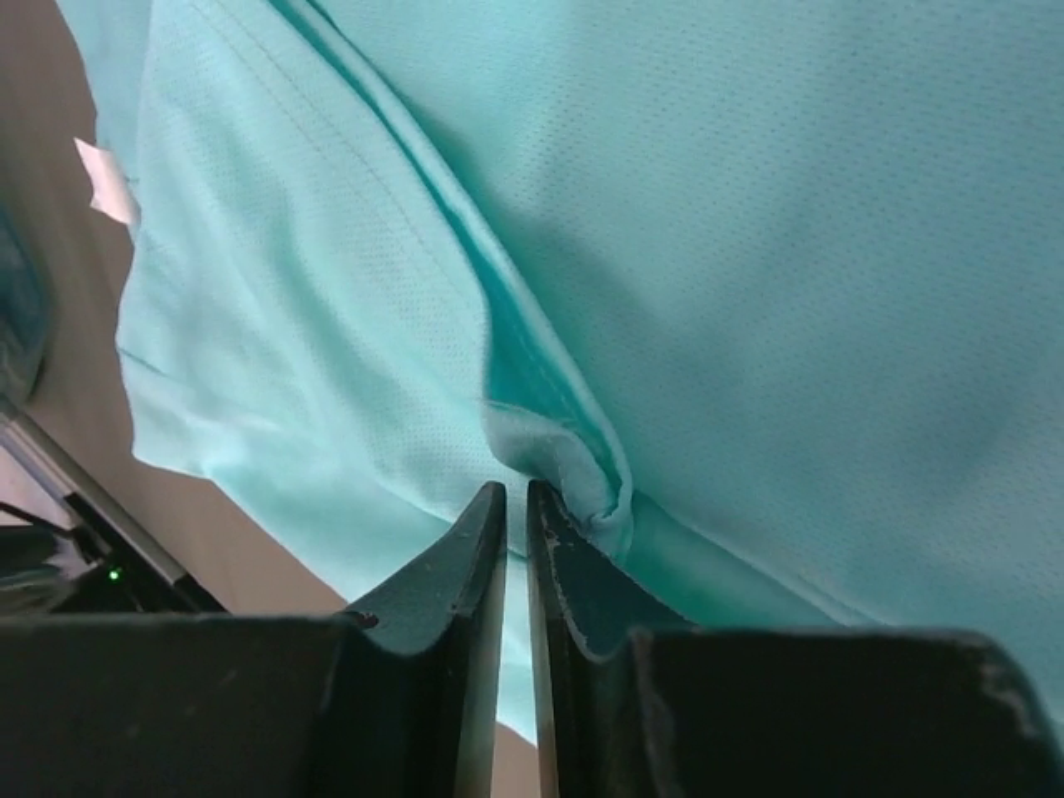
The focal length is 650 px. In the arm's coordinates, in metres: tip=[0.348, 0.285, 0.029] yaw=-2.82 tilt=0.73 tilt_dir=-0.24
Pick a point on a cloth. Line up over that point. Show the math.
Cloth: at (710, 266)
Spot straight below the gripper: (525, 485)
Offset right in the image ≈ 0.037 m
Offset up in the image ≈ 0.059 m
Image right, in the arm's axes = (cos(yaw), sin(yaw)) = (cos(-2.82), sin(-2.82)) = (-0.949, -0.316)
Image up, in the arm's axes = (-sin(yaw), cos(yaw)) = (0.316, -0.949)
Move = offset right × image right + offset up × image up = 0.037 × (-0.949, -0.316) + 0.059 × (0.316, -0.949) = (-0.016, -0.068) m
Goal = tip + move = (0.348, 0.285) + (-0.016, -0.068) = (0.332, 0.217) m
Distance to move = √((-0.016)² + (-0.068)²) = 0.070 m
Lined up already (within 0.02 m)? 0.070 ≥ 0.02, so no
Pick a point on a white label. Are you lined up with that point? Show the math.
White label: at (112, 198)
Spot straight below the gripper: (525, 485)
Offset right in the image ≈ -0.172 m
Offset up in the image ≈ 0.044 m
Image right, in the arm's axes = (cos(yaw), sin(yaw)) = (cos(-2.82), sin(-2.82)) = (-0.949, -0.316)
Image up, in the arm's axes = (-sin(yaw), cos(yaw)) = (0.316, -0.949)
Move = offset right × image right + offset up × image up = -0.172 × (-0.949, -0.316) + 0.044 × (0.316, -0.949) = (0.177, 0.013) m
Goal = tip + move = (0.348, 0.285) + (0.177, 0.013) = (0.525, 0.298) m
Distance to move = √(0.177² + 0.013²) = 0.177 m
Lined up (within 0.02 m)? 0.177 ≥ 0.02, so no
